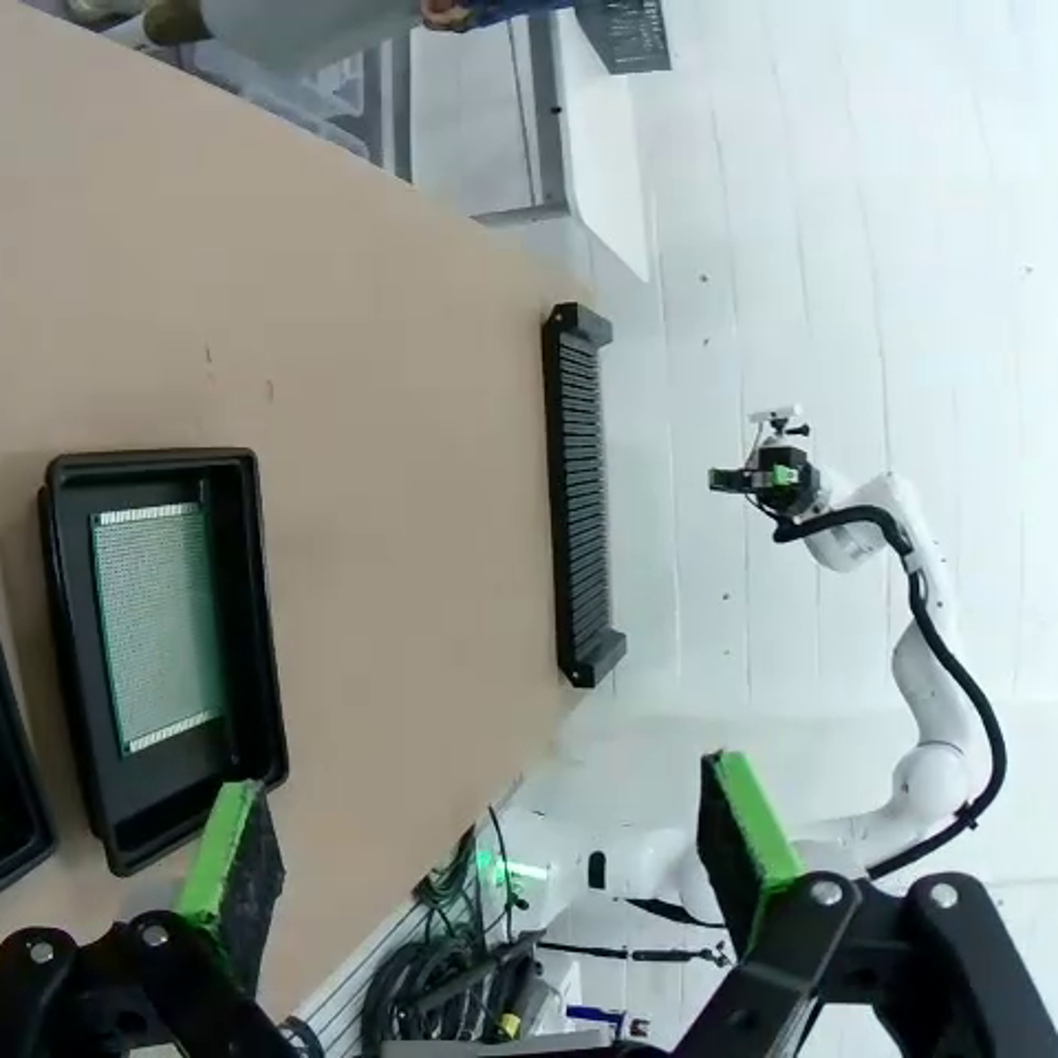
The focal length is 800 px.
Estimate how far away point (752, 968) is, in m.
0.078
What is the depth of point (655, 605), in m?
2.203
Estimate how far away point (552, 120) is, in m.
1.134
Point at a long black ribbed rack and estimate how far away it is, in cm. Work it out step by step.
Position in the image: (591, 649)
Endpoints: (575, 304), (592, 685)
Size in the image = √((592 − 575)² + (685 − 304)²) = 381 px
Real size ≈ 47.2 cm
Depth = focal length × real size ÷ size in the image = 800 × 47.2 ÷ 381 = 99.1 cm
